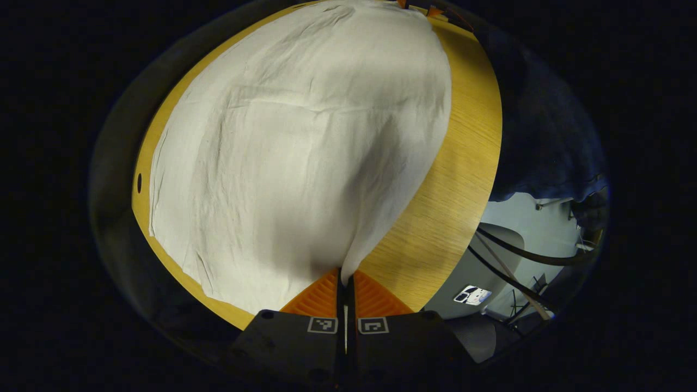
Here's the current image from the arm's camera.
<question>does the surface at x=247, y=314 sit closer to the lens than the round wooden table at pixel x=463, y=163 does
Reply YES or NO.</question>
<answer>NO</answer>
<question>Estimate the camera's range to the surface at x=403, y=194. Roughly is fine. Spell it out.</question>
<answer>twelve centimetres</answer>
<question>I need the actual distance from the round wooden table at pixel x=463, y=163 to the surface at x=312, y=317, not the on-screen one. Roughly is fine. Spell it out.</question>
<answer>fifteen centimetres</answer>
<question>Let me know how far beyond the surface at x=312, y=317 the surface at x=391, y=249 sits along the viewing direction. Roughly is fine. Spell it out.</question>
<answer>six centimetres</answer>
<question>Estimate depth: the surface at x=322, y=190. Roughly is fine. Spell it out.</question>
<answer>twelve centimetres</answer>
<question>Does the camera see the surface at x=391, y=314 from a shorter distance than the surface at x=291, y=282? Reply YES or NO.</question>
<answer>YES</answer>
